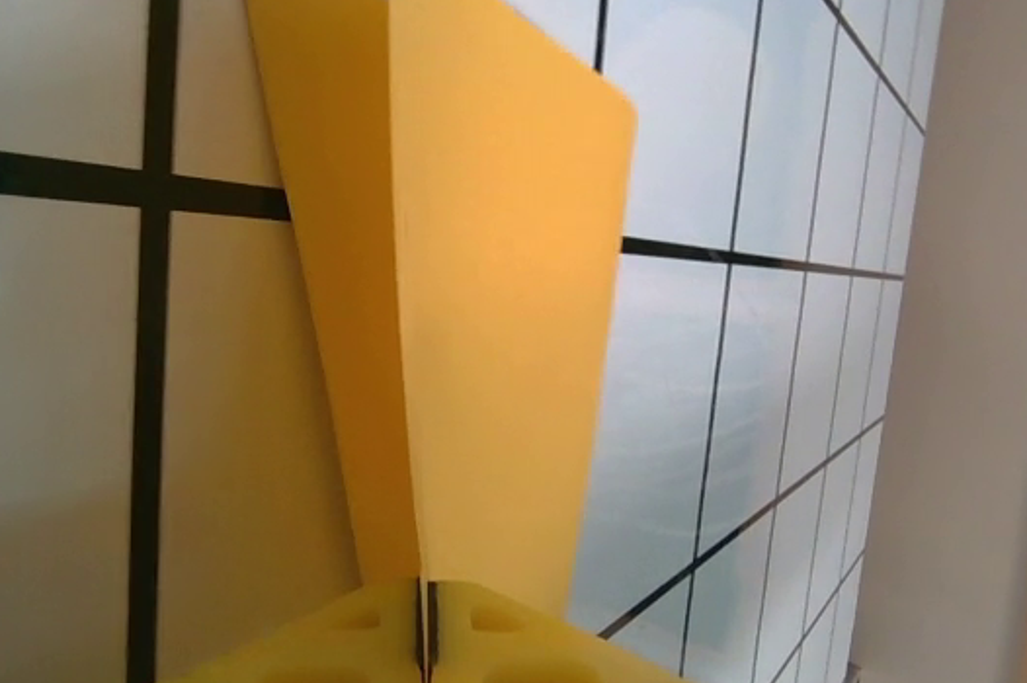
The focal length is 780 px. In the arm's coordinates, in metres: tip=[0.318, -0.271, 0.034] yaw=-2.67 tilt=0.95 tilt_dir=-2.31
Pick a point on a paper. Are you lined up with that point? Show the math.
Paper: pixel (451, 149)
Where the gripper would land if lowered vertically: (290, 563)
Error right in the image ~ 0.030 m
Error up in the image ~ 0.058 m
Image right, in the arm's axes = (cos(yaw), sin(yaw)) = (cos(-2.67), sin(-2.67)) = (-0.891, -0.454)
Image up, in the arm's axes = (-sin(yaw), cos(yaw)) = (0.454, -0.891)
Move = error right * image right + error up * image up = 0.030 * (-0.891, -0.454) + 0.058 * (0.454, -0.891) = (0.000, -0.065) m
Goal = tip + move = (0.318, -0.271) + (0.000, -0.065) = (0.318, -0.336) m
Distance to move = sqrt(0.000**2 + (-0.065)**2) = 0.065 m
Lined up (within 0.02 m)? 0.065 >= 0.02, so no
